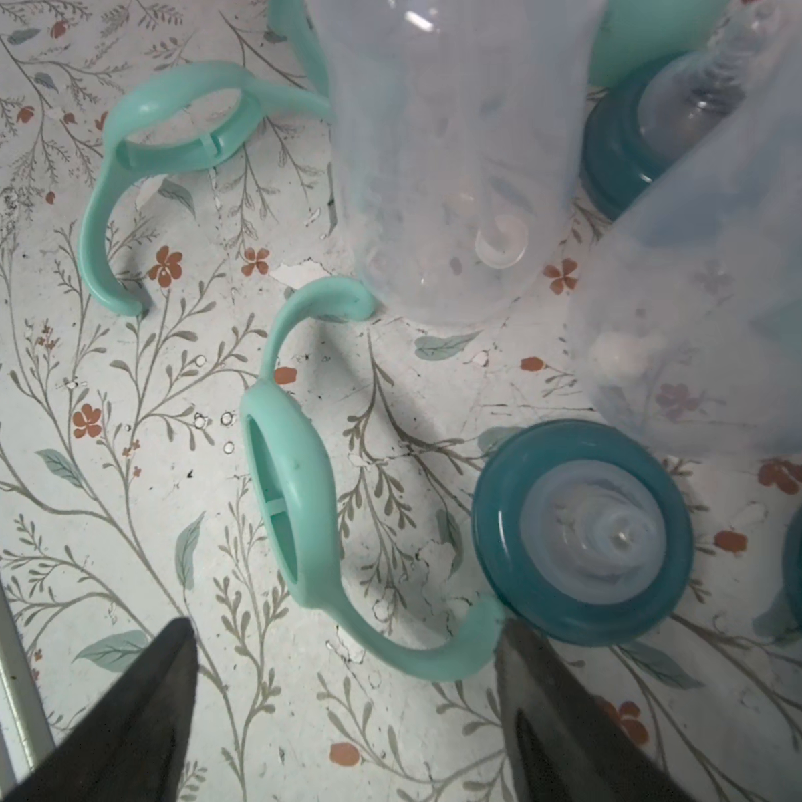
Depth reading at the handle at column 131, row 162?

About 0.19 metres from the camera.

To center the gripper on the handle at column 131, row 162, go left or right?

Hmm, left.

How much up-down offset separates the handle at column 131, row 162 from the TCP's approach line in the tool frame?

0.08 metres up relative to the gripper axis.

